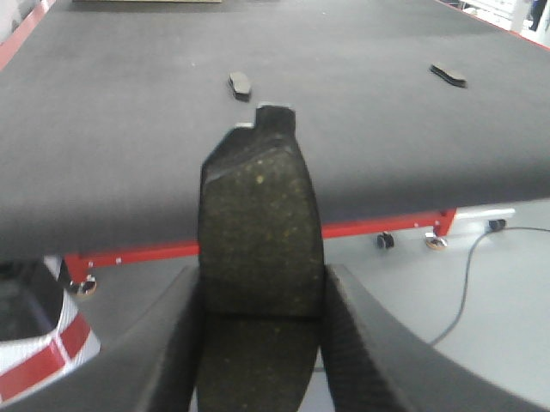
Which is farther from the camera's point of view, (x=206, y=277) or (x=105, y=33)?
(x=105, y=33)

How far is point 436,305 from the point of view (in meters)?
1.505

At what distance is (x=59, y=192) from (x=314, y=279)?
50.3cm

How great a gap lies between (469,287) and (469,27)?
0.925 meters

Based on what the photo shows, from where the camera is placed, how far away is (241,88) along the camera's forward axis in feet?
2.524

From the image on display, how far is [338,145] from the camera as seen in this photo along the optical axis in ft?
2.114

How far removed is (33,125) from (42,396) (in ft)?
2.259

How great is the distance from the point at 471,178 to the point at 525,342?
3.570 feet

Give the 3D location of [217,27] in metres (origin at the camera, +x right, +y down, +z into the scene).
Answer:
(-0.120, -0.426, 1.123)

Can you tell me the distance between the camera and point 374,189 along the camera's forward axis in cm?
59.1

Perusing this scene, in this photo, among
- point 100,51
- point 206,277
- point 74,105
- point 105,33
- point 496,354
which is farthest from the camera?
point 496,354

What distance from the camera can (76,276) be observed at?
1367 mm

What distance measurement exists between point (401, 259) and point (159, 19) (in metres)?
1.234

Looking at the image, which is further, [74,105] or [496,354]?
[496,354]

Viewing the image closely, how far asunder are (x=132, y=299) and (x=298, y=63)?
99.2cm

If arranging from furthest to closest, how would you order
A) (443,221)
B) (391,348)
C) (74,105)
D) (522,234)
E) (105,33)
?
(522,234)
(443,221)
(105,33)
(74,105)
(391,348)

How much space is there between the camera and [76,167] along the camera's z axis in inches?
22.59

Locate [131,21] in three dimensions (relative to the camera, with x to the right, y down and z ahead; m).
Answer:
(-0.354, -0.448, 1.142)

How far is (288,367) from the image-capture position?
11.2cm

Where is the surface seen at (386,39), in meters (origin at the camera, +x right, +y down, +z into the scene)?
(0.312, -0.378, 1.083)

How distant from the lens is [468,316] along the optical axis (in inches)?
58.03

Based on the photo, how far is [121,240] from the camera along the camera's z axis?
0.542m
